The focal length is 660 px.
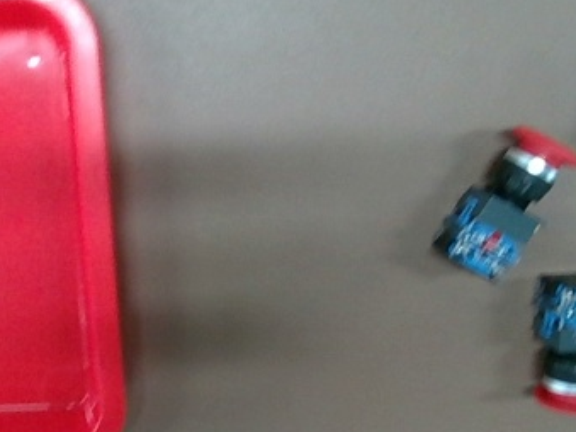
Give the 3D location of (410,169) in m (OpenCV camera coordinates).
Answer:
(0.066, -0.025, 0.380)

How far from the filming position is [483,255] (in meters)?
0.368

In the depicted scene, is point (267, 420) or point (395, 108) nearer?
point (395, 108)

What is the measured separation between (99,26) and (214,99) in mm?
70

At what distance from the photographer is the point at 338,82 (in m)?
0.363

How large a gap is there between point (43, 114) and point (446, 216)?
22.9 centimetres

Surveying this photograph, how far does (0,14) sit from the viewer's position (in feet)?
1.022

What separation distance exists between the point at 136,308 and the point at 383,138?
0.546ft

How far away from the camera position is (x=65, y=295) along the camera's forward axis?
360mm

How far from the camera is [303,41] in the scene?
35.5cm

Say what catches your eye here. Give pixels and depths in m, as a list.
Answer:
- red tray [101,199]: 0.327 m

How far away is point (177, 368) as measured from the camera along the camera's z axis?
14.98 inches

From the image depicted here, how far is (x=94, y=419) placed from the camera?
35.5cm

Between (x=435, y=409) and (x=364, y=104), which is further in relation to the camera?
(x=435, y=409)

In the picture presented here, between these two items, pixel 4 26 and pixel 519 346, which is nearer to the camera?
pixel 4 26

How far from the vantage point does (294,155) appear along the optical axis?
367mm

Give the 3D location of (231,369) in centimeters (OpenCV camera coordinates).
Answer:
(-3.4, 9.2, 38.7)

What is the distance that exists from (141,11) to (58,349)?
193 millimetres
